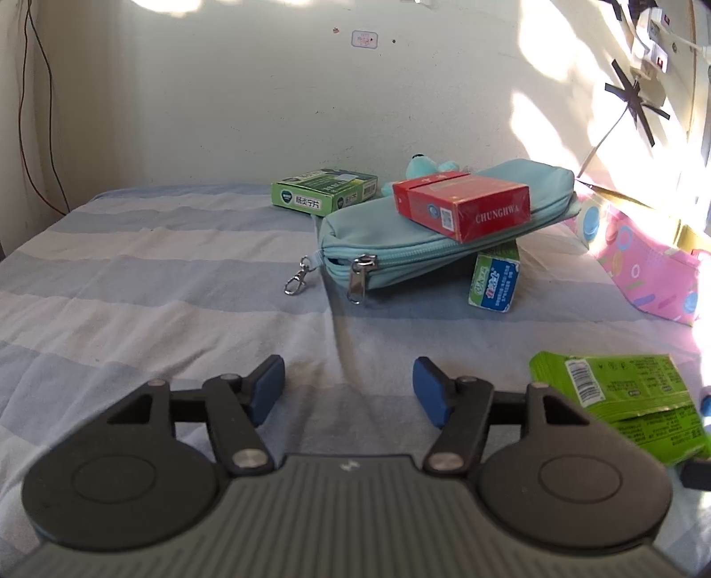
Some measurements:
Input: what is distance between point (197, 399) and point (116, 359)
(A) 1.9cm
(B) 3.4cm
(C) 6.1cm
(D) 10.8cm
Output: (D) 10.8cm
Input: Checking: how far is point (545, 321) from my camera right now?
(A) 44.6cm
(B) 21.0cm
(C) 9.9cm
Output: (B) 21.0cm
Input: What depth would a depth sensor at the camera report for point (305, 191)?
(A) 69.5cm
(B) 33.3cm
(C) 301.6cm
(D) 144.7cm
Output: (B) 33.3cm
Input: Compute the norm of the vector from point (318, 165) to point (545, 321).
(A) 67.3cm
(B) 126.8cm
(C) 239.0cm
(D) 35.7cm
Output: (D) 35.7cm
Input: What's the 3D distance point (556, 358) to point (305, 191)?
(A) 27.5cm
(B) 76.0cm
(C) 38.6cm
(D) 54.2cm
Output: (A) 27.5cm
Input: Estimate depth: point (197, 399).
(A) 5.6cm
(B) 8.8cm
Output: (B) 8.8cm
Input: I wonder if point (281, 8) is further away from the camera than point (116, 359).
(A) Yes
(B) No
Output: (A) Yes
Input: the camera and point (318, 165) less than 100cm apart?
(A) No
(B) Yes
Output: (B) Yes
